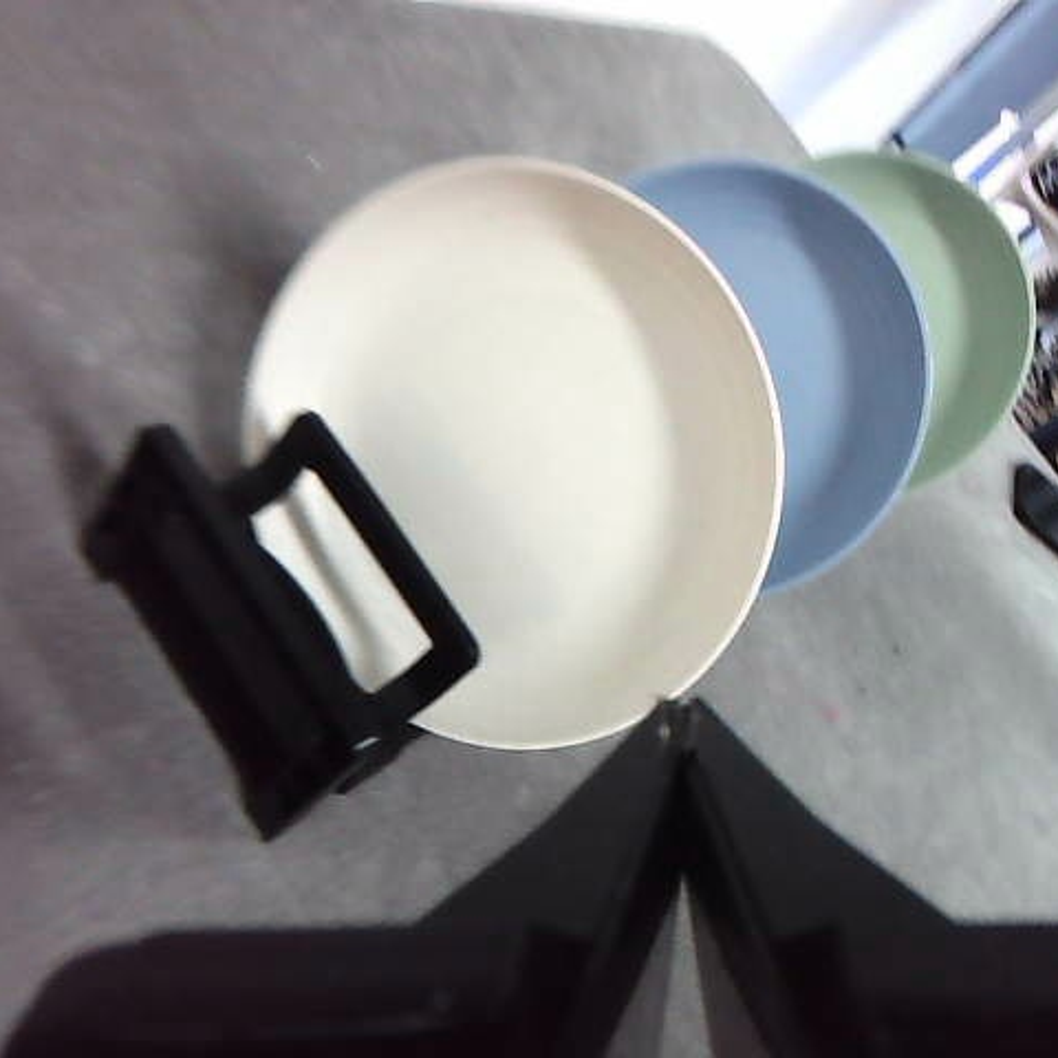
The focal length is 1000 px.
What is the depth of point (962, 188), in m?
0.544
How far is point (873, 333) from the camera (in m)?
0.429
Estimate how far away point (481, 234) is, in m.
0.366
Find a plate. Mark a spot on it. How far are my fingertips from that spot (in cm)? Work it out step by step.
Where the fingertips would meet: pixel (679, 732), depth ≈ 13.3 cm
Plate: pixel (818, 281), depth ≈ 43.8 cm
Forward = object depth − fingertip depth = 43.8 − 13.3 = 30.5 cm
Right of the fingertips ≈ 6.1 cm
Down from the fingertips ≈ -13.6 cm
Straight-line distance = √(forward² + right² + down²) = √(30.5² + 6.1² + (-13.6)²) = 33.9 cm
